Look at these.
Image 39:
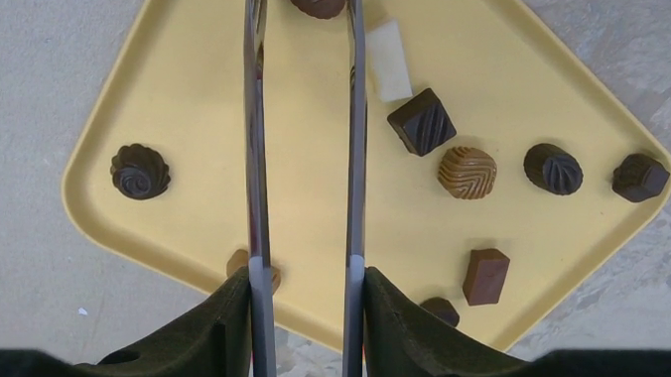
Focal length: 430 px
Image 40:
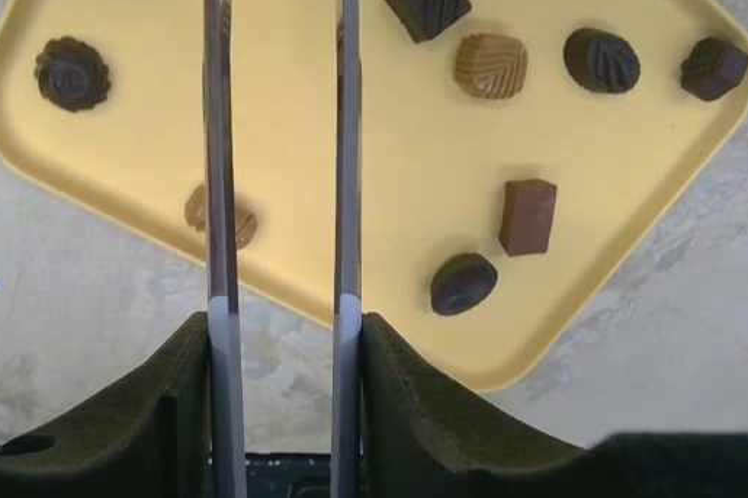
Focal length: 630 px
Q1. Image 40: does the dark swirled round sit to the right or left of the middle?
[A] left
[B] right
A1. A

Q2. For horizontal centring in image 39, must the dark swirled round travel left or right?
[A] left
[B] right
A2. A

